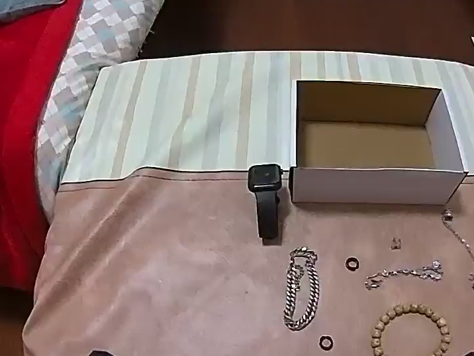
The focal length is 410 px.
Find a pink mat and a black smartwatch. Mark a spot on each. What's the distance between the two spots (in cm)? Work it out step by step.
Pink mat: pixel (185, 316), depth ~ 39.4 cm
Black smartwatch: pixel (265, 197), depth ~ 40.3 cm
Offset across the image ~ 14.4 cm
Depth offset = 40.3 - 39.4 = 0.9 cm
Total distance = sqrt(offset across the image**2 + depth offset**2) = sqrt(14.4**2 + 0.9**2) = 14.4 cm
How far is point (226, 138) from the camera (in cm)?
48.3
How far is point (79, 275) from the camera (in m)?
0.406
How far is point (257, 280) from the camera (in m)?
0.411
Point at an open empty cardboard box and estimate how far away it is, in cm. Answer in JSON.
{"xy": [377, 180], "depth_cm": 40.4}
